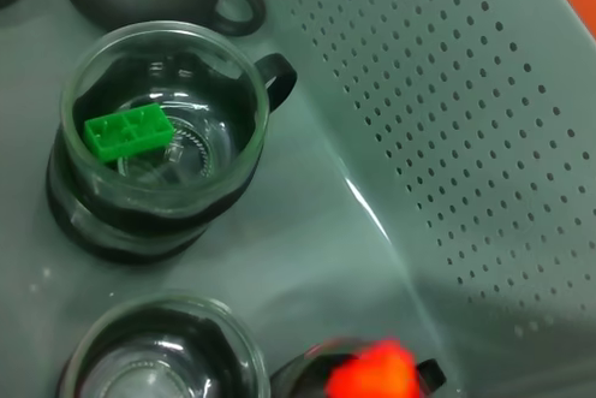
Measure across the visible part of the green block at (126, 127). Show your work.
True span ≈ 1.8 cm
Endpoints: (122, 111), (134, 155)
Span in the image = sqrt((134 - 122)^2 + (155 - 111)^2) = 46 px
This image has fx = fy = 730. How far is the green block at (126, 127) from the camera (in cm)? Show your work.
Depth = focal length * true span / span in the image = 730 * 1.8 / 46 = 28.6 cm
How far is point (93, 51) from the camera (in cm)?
27.9
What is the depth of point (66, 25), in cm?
36.6
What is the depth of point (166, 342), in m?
0.291
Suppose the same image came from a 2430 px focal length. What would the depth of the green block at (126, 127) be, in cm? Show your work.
Depth = focal length * true span / span in the image = 2430 * 1.8 / 46 = 95.1 cm
